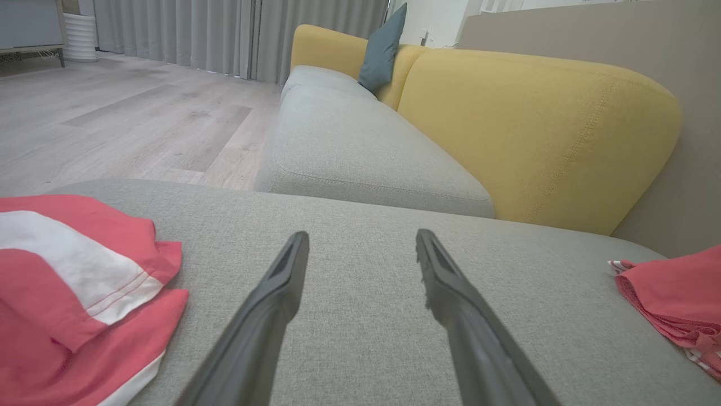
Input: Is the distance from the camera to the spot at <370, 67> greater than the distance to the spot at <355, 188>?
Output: Yes.
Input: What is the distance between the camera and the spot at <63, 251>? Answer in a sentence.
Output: The spot at <63, 251> sits about 6.2 in away.
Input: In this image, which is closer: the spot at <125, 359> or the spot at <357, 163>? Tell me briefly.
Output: The spot at <125, 359>.
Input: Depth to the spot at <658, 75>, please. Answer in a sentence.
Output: It's 26.0 in away.
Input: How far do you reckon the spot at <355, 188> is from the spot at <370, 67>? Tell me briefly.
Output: About 58.8 in, straight-line.
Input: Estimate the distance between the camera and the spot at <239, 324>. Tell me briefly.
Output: 2.6 in.
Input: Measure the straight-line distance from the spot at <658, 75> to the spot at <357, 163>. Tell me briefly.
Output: About 32.0 in apart.
